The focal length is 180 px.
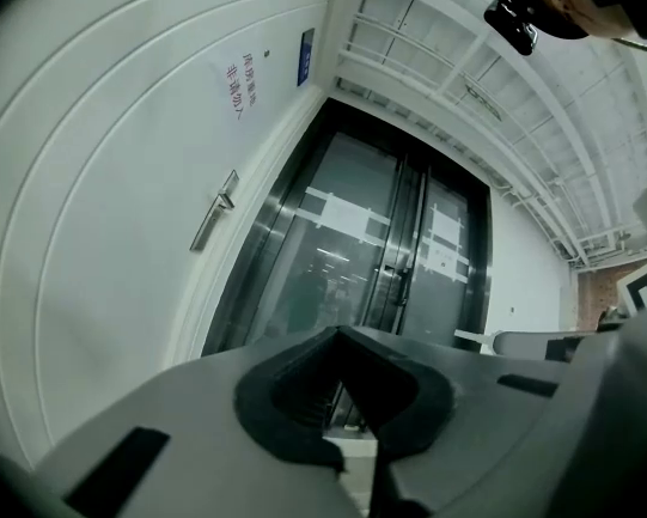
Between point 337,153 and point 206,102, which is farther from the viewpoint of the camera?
point 337,153

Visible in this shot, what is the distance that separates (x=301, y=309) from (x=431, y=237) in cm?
107.9

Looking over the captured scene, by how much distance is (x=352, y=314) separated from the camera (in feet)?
3.50

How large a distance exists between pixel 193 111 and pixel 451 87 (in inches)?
66.70

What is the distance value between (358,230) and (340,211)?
0.17 meters

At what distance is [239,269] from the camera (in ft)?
3.00

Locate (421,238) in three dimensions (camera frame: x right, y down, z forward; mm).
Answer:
(693, -135, 1161)

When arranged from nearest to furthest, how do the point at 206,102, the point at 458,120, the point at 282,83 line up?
the point at 206,102, the point at 282,83, the point at 458,120

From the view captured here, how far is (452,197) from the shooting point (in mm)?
1364

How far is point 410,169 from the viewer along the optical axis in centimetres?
131.1

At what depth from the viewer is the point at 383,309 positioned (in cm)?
109.6

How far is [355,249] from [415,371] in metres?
1.09

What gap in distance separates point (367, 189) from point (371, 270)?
59.0 centimetres

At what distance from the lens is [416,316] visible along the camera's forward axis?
3.713ft

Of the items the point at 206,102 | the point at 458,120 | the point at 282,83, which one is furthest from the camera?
the point at 458,120

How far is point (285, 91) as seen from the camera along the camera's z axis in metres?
0.60

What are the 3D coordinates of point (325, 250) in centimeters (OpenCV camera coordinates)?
(1.4, -5.1, 110.0)

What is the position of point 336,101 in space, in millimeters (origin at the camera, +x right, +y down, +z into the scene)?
(94, -1317, 1174)

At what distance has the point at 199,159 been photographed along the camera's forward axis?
1.339ft

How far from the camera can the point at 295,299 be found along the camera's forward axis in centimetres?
103.1

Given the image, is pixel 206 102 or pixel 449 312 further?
pixel 449 312

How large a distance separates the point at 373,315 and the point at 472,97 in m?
1.82

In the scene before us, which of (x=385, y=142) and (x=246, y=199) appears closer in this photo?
(x=246, y=199)
